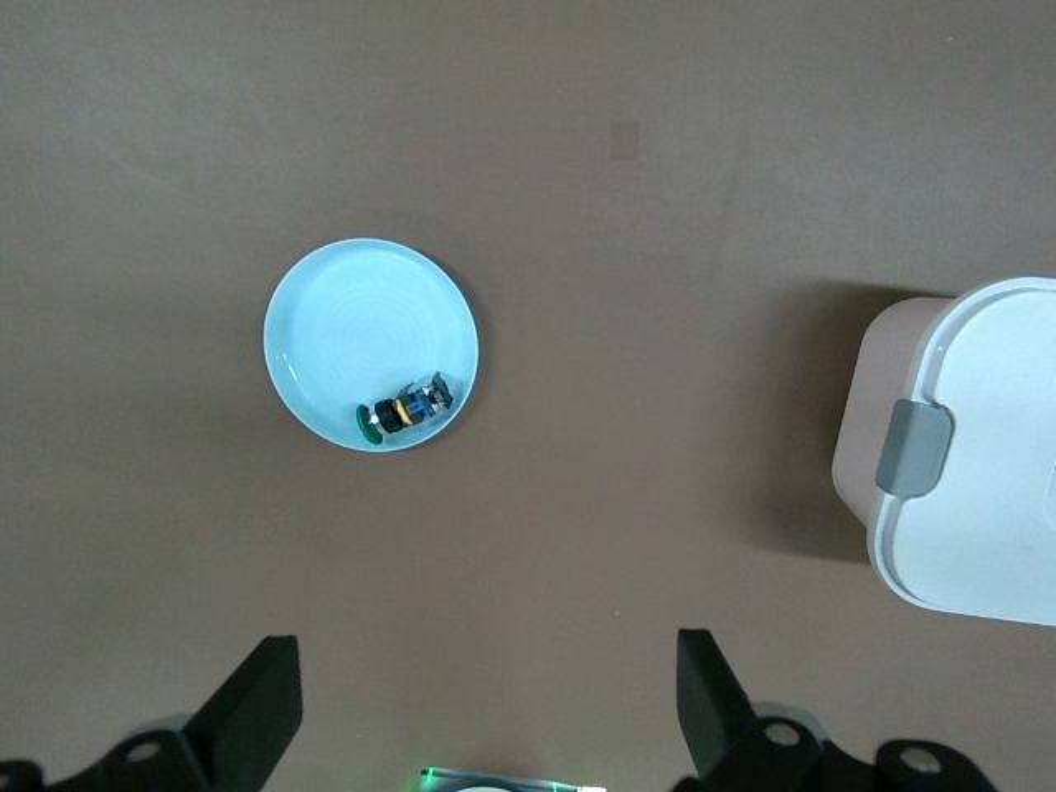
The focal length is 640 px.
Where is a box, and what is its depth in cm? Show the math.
Position in the image: (990, 479)
Endpoints: (944, 301), (944, 611)
Apparent span = 611 - 301 = 310 px
Real span: about 22.0 cm
Distance = focal length * real span / apparent span = 640 * 22.0 / 310 = 45.4 cm
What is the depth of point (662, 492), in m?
0.596
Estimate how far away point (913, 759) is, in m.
0.094
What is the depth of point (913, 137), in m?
0.523
